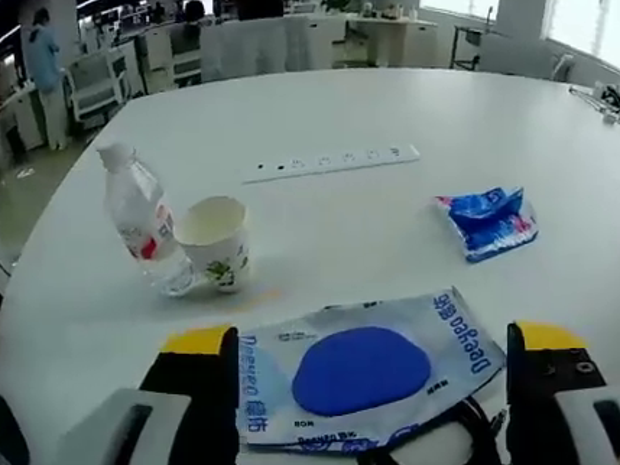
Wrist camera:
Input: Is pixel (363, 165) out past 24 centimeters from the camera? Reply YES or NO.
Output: YES
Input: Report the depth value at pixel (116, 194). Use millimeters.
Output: roughly 221 millimeters
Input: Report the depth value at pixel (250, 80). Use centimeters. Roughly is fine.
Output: roughly 85 centimeters
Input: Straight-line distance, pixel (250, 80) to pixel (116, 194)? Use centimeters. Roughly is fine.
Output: roughly 77 centimeters
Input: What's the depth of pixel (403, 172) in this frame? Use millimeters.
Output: roughly 453 millimeters
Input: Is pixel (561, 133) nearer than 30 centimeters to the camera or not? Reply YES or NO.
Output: NO
